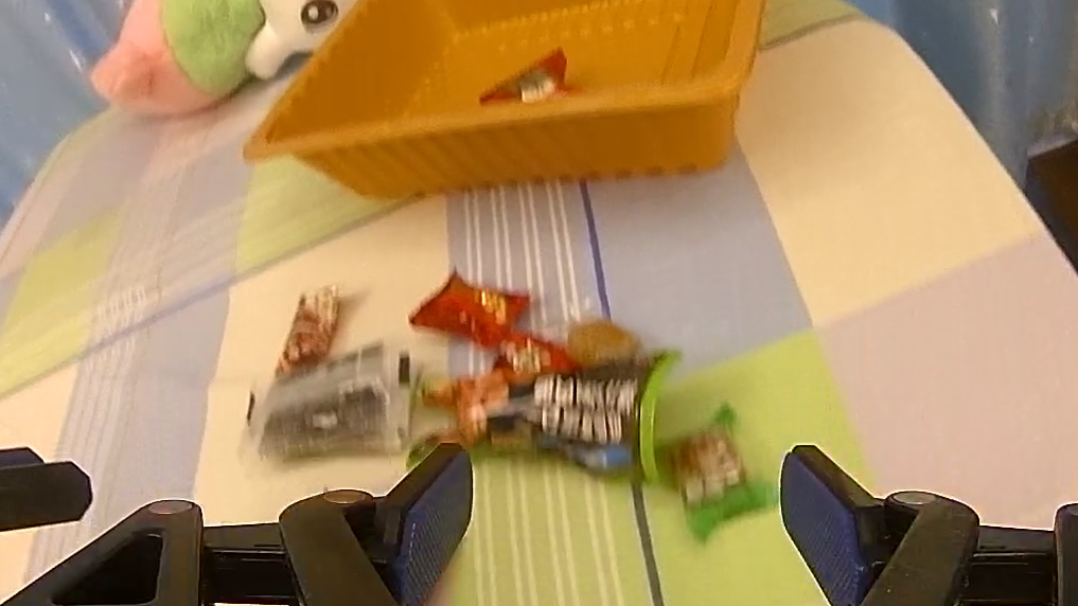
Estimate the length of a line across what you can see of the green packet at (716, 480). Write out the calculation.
Real size ≈ 3.1 cm
Endpoints: (691, 433), (735, 516)
Size in the image = √((735 − 691)² + (516 − 433)²) = 94 px
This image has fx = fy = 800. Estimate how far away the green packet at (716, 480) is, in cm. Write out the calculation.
Depth = focal length × real size / size in the image = 800 × 3.1 / 94 = 26.4 cm
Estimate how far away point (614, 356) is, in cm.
28.7
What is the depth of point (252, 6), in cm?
56.5
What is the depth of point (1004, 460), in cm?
22.5
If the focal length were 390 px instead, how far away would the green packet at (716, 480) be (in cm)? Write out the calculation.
Depth = focal length × real size / size in the image = 390 × 3.1 / 94 = 12.9 cm
